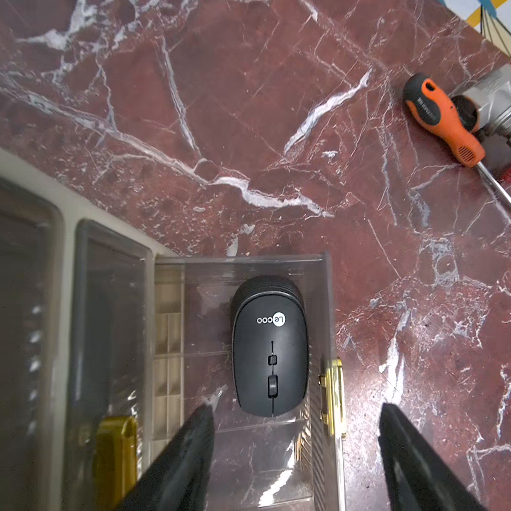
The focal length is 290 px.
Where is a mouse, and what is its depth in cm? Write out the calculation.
Pixel: (269, 328)
Edge pixels: (232, 347), (308, 344)
Size in pixels = sqrt((308 - 232)^2 + (347 - 344)^2) = 76 px
Real size: about 5.5 cm
Depth = focal length * real size / size in pixels = 290 * 5.5 / 76 = 21.0 cm
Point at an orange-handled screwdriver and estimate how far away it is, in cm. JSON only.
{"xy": [431, 107], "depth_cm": 27.5}
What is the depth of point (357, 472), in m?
0.24
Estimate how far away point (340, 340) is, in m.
0.26
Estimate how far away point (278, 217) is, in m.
0.27
